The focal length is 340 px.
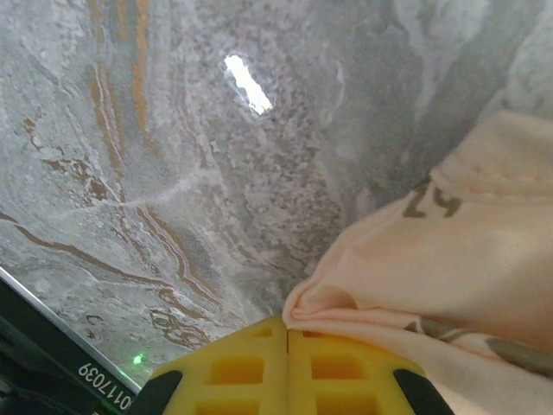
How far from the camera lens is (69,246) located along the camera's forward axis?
105mm

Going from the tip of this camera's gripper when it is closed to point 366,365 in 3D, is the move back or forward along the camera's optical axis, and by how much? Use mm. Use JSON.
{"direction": "back", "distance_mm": 28}

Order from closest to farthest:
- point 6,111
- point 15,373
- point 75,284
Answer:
point 6,111, point 75,284, point 15,373

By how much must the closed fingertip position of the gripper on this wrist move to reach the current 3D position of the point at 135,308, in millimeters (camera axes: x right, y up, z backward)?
(-50, 1, -20)

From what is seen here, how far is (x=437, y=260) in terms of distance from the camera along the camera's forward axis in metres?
0.062

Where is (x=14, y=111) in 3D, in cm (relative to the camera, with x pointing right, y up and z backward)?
(-6.5, 2.3, -8.2)

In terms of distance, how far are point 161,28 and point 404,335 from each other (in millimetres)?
75

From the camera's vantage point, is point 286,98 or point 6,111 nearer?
point 286,98

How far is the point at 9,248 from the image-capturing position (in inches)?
4.58

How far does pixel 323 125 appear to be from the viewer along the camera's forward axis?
62 mm

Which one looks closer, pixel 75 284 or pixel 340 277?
pixel 340 277

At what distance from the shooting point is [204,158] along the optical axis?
0.073m

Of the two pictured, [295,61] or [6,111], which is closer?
[295,61]

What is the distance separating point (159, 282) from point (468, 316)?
81 millimetres

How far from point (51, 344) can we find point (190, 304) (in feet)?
0.283

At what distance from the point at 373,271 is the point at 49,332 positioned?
14.5cm

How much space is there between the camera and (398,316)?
0.228 feet

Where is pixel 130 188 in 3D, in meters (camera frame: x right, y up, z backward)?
(-0.038, 0.005, -0.084)

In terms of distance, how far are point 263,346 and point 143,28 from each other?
0.221 feet

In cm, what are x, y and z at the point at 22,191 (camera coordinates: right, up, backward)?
(-7.5, 0.5, -9.7)

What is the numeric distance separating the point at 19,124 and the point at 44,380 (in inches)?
4.84

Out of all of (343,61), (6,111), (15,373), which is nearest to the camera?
(343,61)

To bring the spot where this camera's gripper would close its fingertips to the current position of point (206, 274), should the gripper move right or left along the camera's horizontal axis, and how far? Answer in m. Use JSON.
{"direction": "left", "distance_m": 0.022}

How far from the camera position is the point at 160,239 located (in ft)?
0.299

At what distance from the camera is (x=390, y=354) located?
69mm

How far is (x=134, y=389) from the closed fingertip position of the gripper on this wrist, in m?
0.102

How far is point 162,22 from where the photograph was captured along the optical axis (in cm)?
6.0
